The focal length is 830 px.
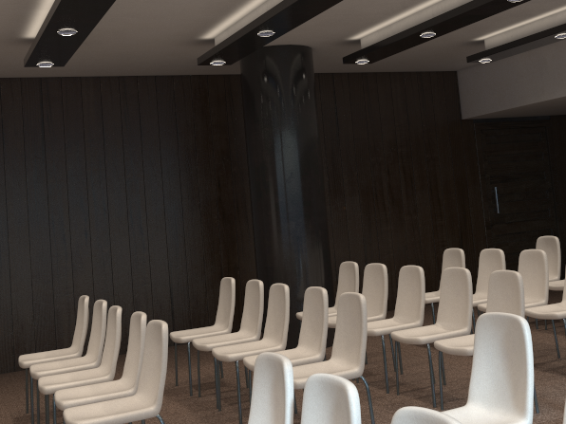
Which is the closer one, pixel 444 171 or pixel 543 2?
pixel 543 2

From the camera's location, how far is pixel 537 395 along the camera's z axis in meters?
5.90

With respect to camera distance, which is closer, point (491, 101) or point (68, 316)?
point (68, 316)

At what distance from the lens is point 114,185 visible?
9.66m

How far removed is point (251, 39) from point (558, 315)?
336 centimetres

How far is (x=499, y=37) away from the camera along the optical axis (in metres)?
8.92

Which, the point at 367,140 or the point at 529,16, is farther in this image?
the point at 367,140

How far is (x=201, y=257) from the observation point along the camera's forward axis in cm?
1004

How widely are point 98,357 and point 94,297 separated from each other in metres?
3.38

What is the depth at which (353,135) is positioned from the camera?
1084 centimetres

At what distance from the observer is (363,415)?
586 centimetres

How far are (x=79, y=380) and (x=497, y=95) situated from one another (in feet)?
23.1

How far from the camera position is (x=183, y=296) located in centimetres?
994

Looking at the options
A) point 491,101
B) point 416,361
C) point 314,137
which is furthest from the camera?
point 491,101

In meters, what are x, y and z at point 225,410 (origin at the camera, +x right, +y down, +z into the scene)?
(-0.42, 1.47, 6.47)

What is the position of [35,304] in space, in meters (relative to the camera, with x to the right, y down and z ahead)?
(-2.65, 0.98, 9.32)

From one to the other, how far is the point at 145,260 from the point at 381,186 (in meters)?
3.22

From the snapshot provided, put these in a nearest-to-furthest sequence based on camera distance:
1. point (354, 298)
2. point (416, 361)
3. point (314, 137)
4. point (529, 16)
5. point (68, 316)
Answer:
point (354, 298) < point (416, 361) < point (529, 16) < point (314, 137) < point (68, 316)

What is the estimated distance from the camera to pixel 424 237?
1121cm

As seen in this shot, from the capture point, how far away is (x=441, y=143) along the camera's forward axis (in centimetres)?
1136

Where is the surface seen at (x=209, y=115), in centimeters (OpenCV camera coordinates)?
(-89, -118, 1010)

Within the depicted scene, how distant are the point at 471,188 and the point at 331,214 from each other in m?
2.20

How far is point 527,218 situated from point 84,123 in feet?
20.8
